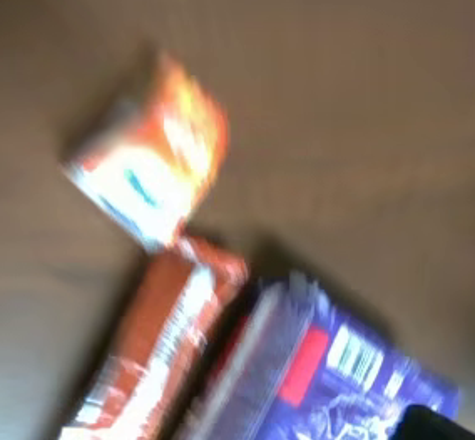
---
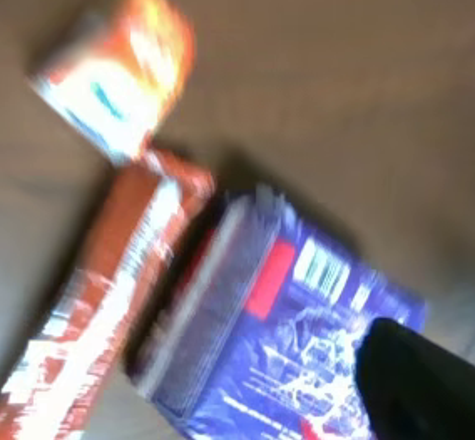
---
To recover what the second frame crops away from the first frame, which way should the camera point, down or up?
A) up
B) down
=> A
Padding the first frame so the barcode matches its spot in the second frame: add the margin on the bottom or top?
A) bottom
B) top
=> A
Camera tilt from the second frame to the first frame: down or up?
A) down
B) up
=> B
